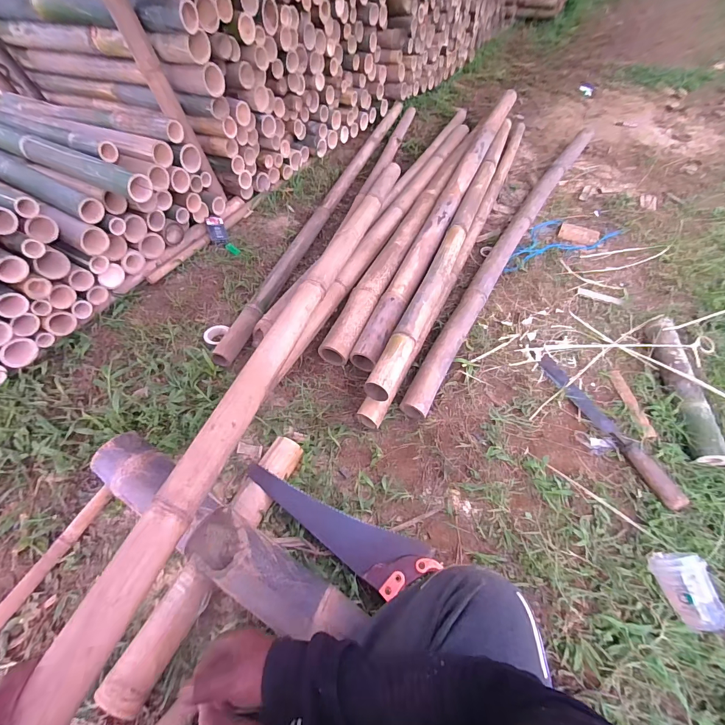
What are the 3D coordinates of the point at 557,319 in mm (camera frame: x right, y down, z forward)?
(601, -132, 1088)

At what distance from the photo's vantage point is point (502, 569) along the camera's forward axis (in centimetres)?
68.8

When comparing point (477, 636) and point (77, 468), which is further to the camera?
point (77, 468)

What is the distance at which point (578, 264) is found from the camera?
1.254 m

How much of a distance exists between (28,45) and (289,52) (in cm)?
99.1

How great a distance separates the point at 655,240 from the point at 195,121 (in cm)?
169.6

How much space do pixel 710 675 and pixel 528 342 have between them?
73.9 centimetres

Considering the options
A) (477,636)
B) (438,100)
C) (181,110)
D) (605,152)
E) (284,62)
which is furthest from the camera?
(438,100)

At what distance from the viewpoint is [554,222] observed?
1385 millimetres

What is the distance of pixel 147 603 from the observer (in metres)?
0.650

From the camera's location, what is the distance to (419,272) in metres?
1.085

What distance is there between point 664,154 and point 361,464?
7.237ft

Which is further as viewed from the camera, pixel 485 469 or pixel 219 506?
pixel 485 469

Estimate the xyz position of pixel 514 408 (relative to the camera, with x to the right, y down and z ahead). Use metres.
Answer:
(0.388, 0.117, 0.902)

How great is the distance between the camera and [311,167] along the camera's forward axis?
1643mm

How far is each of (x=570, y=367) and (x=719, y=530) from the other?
443 millimetres

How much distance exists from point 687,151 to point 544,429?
198.1cm

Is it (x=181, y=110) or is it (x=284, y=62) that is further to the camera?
(x=284, y=62)

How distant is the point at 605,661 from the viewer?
0.599 metres

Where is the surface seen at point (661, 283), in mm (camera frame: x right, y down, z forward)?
(996, -263, 1177)

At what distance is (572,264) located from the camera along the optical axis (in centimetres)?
125.5

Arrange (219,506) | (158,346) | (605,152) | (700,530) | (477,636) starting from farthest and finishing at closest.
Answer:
(605,152)
(158,346)
(700,530)
(219,506)
(477,636)

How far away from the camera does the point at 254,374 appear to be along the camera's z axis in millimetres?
659
